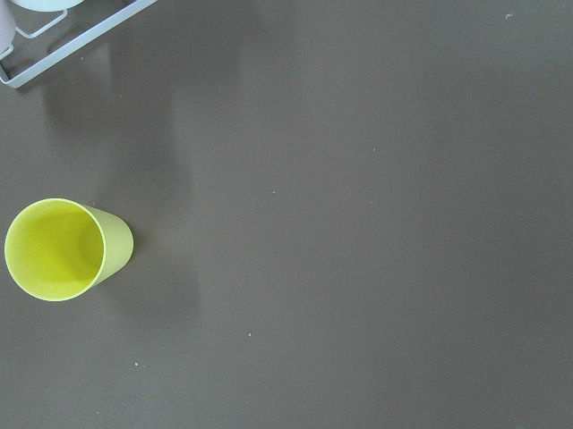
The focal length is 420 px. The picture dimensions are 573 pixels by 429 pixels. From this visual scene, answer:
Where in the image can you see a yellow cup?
(63, 248)

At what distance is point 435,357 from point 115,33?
0.427 metres

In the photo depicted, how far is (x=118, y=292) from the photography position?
39.0 centimetres

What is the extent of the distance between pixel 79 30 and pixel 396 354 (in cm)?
42.4

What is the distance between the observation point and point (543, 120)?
384mm

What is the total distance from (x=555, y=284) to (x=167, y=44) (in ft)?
1.392

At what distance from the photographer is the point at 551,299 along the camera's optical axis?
0.382 meters

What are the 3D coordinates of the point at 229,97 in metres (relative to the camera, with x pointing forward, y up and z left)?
(0.390, 0.112, 0.054)

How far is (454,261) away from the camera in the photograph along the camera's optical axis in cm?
38.5

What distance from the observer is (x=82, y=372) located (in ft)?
1.280

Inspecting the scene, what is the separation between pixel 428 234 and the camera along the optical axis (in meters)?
0.385

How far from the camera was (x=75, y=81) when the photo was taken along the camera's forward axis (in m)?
0.393

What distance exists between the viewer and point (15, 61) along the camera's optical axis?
1.293 ft

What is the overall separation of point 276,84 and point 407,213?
17.1 cm

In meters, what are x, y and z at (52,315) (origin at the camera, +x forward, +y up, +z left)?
(0.391, -0.093, 0.221)
